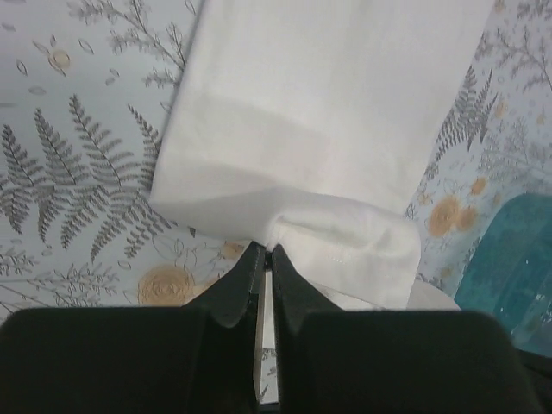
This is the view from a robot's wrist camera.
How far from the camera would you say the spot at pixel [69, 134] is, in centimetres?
Around 19.0 cm.
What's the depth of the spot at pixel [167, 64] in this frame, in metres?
Around 0.200 m.
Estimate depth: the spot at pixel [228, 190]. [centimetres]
Around 22.7 cm.
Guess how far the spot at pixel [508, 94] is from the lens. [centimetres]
Around 33.9 cm.
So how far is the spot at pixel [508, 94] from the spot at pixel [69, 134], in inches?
Around 15.5 in.
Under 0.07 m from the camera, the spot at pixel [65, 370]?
Yep.
